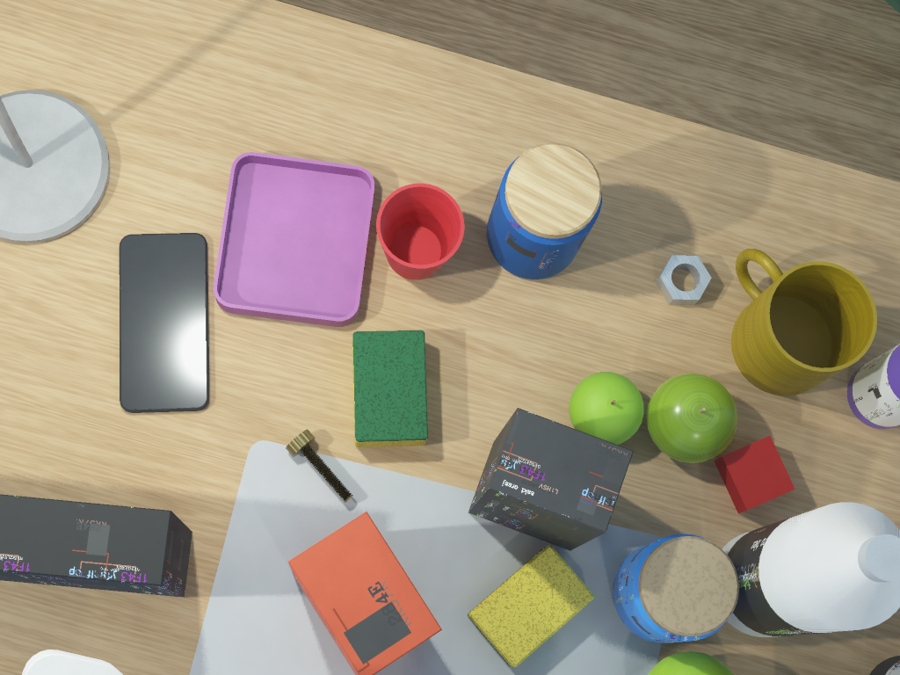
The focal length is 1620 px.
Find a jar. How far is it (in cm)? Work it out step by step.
Position in the image: (676, 589)
Edges: (670, 536), (681, 640)
Size in pixels = √((681 - 670)² + (640 - 536)²) = 105 px
Real size ≈ 7.9 cm
Depth = focal length × real size / size in pixels = 1620 × 7.9 / 105 = 121.9 cm
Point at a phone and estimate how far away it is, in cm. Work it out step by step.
Position in the image: (163, 322)
Edges: (162, 234), (164, 411)
Size in pixels = √((164 - 162)² + (411 - 234)²) = 177 px
Real size ≈ 15.1 cm
Depth = focal length × real size / size in pixels = 1620 × 15.1 / 177 = 138.2 cm
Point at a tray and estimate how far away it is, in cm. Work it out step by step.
Position in the image: (293, 239)
Edges: (283, 319), (304, 159)
Size in pixels = √((304 - 283)² + (319 - 159)²) = 161 px
Real size ≈ 14.1 cm
Depth = focal length × real size / size in pixels = 1620 × 14.1 / 161 = 141.9 cm
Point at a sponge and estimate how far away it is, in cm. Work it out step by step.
Position in the image: (531, 606)
Edges: (489, 642), (572, 570)
Size in pixels = √((572 - 489)² + (642 - 570)²) = 110 px
Real size ≈ 8.8 cm
Depth = focal length × real size / size in pixels = 1620 × 8.8 / 110 = 129.6 cm
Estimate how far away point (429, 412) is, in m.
1.356
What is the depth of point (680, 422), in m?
1.303
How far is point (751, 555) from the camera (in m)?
1.222
